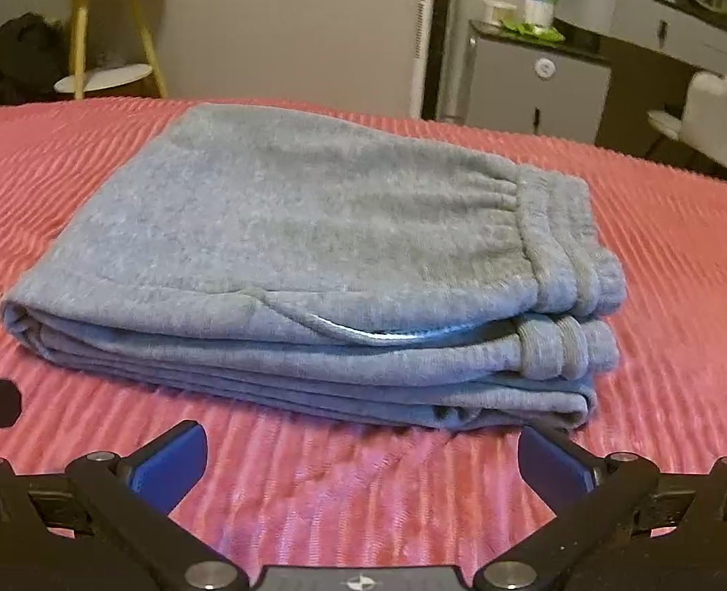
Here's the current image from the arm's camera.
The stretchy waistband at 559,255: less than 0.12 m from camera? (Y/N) N.
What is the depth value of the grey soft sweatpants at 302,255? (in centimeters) 24.5
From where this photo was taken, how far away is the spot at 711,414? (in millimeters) 241
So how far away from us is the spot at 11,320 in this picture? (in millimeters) 206
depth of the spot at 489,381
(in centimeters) 19.9
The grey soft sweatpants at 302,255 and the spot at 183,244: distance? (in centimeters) 6.0
